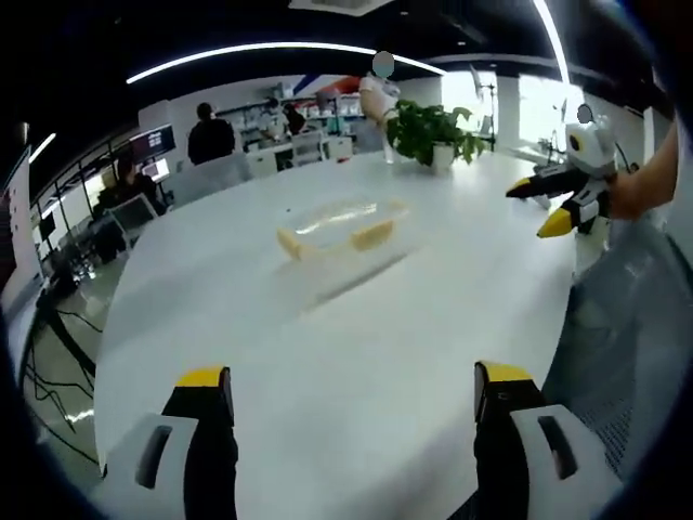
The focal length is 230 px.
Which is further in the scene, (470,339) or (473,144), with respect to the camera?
(473,144)

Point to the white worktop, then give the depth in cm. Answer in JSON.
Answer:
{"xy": [357, 347], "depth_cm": 22.3}

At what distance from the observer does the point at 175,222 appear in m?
0.66

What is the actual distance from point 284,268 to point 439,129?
68.6 centimetres

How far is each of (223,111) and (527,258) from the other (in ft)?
16.90

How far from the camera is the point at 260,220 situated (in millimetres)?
537

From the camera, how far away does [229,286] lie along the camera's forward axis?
321mm

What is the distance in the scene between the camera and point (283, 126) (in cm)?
368.0

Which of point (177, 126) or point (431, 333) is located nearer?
point (431, 333)

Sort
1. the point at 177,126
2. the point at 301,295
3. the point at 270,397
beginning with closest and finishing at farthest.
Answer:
the point at 270,397 < the point at 301,295 < the point at 177,126

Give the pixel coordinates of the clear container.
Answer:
(338,230)

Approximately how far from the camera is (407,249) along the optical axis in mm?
367

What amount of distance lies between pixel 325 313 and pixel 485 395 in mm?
212

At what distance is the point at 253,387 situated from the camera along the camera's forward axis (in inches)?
7.28

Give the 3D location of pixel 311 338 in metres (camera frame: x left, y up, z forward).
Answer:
(0.044, -0.084, 0.236)

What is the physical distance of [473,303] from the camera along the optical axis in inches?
9.97

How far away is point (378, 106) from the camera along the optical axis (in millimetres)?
1332

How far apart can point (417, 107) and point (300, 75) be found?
16.431ft

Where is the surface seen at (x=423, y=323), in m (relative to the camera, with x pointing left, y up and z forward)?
(-0.079, -0.069, 0.240)
